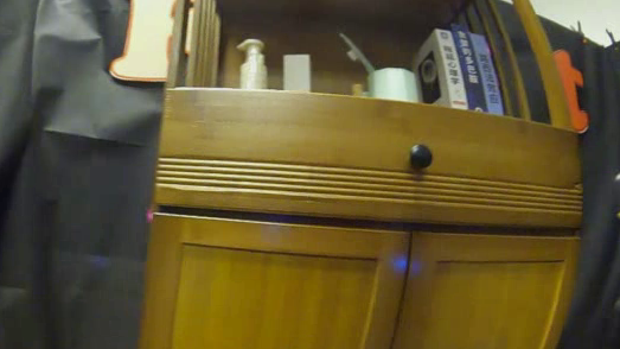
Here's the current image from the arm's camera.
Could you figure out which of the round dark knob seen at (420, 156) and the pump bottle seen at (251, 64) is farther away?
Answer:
pump bottle
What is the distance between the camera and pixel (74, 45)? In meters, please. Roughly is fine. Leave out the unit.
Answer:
0.73
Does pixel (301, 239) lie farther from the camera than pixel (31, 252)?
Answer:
No.
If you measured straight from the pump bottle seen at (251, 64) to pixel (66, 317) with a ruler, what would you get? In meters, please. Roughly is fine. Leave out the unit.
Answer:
0.71
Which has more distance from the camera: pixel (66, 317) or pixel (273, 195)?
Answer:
pixel (66, 317)
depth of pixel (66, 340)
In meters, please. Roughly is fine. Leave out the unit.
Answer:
0.63
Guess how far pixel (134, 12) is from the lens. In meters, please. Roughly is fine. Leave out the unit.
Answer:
0.82
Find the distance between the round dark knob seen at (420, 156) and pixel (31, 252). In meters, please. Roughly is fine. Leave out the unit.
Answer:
0.71
